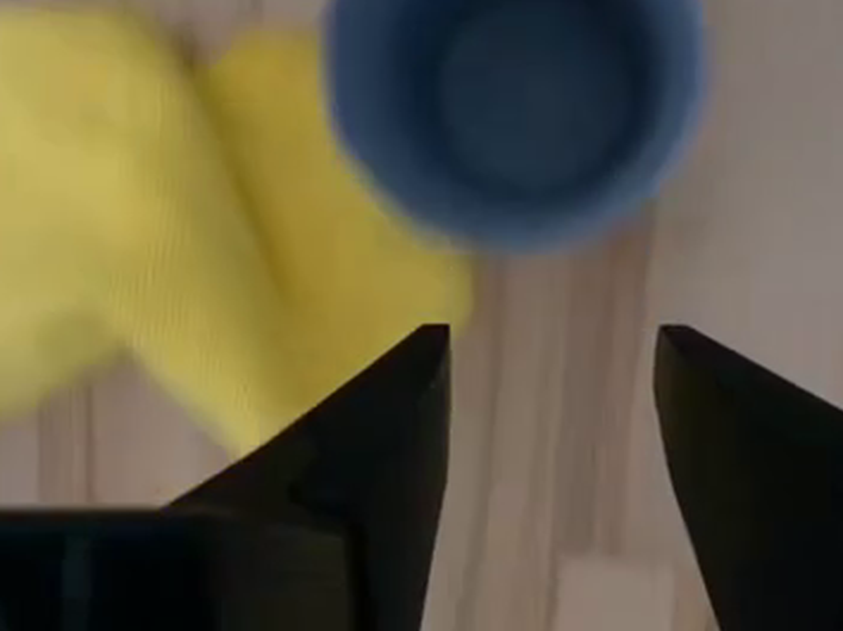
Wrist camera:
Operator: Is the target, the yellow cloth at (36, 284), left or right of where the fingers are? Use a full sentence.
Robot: Measured against the claw, the yellow cloth at (36, 284) lies left.
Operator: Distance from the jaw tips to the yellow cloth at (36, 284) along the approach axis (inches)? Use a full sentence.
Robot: For the fingertips to be even with the yellow cloth at (36, 284), the arm must advance 4.1 in.
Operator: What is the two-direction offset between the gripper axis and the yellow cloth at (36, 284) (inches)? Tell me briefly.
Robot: The gripper should go 5.6 in left and 1.3 in down.
